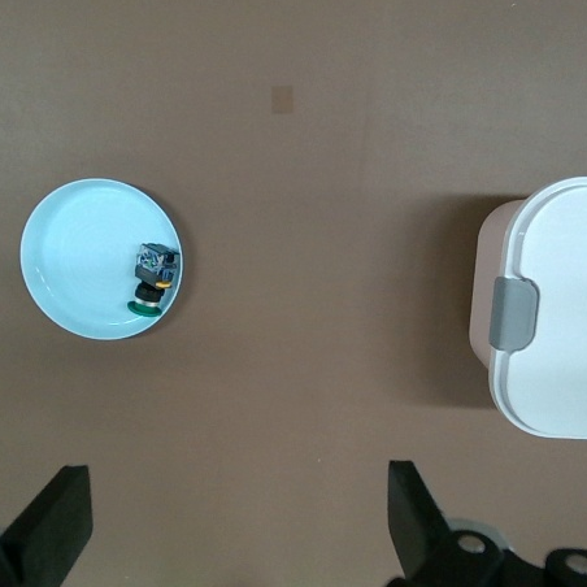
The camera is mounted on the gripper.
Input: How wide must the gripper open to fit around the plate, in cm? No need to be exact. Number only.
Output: 19
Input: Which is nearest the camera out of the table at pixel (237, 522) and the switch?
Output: switch
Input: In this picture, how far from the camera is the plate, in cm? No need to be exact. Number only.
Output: 59
